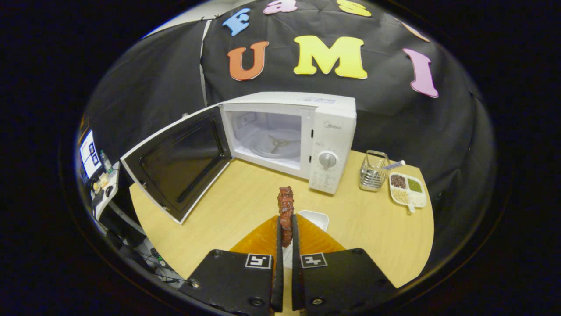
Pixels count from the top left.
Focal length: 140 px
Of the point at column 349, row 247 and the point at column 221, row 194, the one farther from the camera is the point at column 221, row 194.
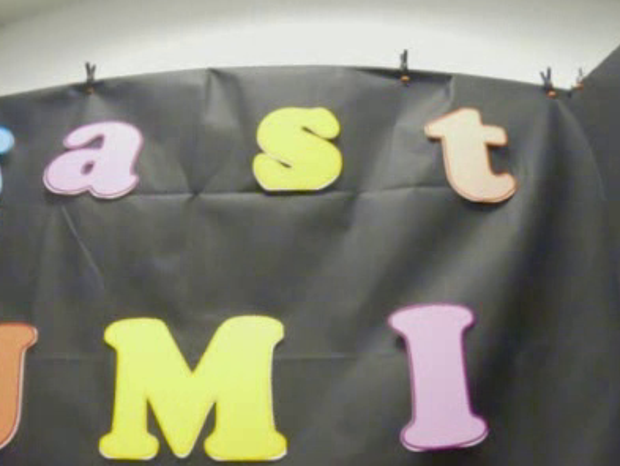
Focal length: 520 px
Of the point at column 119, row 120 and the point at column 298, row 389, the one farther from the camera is the point at column 119, row 120.
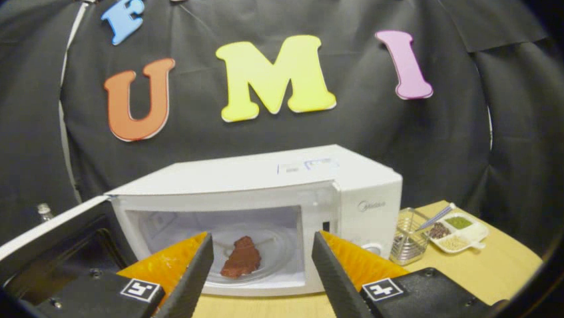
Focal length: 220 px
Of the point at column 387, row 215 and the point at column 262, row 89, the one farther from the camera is the point at column 262, row 89.
